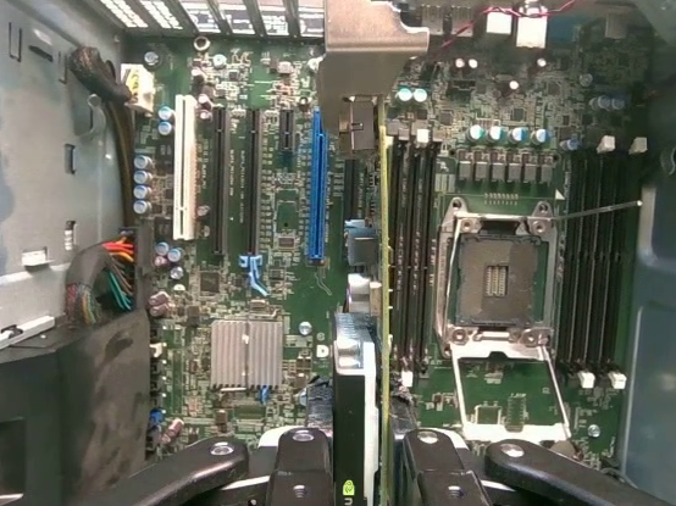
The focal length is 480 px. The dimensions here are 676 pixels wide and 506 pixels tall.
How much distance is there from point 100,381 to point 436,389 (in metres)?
0.20

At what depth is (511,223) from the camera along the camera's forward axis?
306mm

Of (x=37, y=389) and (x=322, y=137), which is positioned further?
(x=322, y=137)

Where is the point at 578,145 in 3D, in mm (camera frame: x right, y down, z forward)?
(152, -68, 302)

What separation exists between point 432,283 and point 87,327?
19.8cm

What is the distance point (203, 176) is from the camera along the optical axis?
0.30 meters

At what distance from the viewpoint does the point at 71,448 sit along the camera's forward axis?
0.20m

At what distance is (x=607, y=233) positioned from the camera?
12.11 inches

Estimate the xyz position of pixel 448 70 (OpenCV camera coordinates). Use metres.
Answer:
(0.068, -0.113, 0.296)

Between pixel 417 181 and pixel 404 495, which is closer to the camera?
pixel 404 495

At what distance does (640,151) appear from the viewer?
291 millimetres

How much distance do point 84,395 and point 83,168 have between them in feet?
0.39

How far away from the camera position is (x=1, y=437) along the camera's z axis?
0.17m

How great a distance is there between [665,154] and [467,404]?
0.20 meters

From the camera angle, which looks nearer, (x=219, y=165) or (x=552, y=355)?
(x=219, y=165)

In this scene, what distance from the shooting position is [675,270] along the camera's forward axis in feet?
0.92

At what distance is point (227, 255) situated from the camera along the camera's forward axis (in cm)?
30.3

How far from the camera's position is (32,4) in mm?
202

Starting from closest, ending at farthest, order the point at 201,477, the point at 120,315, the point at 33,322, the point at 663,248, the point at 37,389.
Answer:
1. the point at 201,477
2. the point at 37,389
3. the point at 33,322
4. the point at 120,315
5. the point at 663,248

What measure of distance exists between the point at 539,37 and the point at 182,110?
0.688 ft

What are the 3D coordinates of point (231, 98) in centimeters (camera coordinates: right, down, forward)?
(-6.6, -9.6, 29.6)

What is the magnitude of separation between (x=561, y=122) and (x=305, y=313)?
20.3cm

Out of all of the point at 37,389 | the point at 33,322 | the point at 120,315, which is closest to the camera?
the point at 37,389
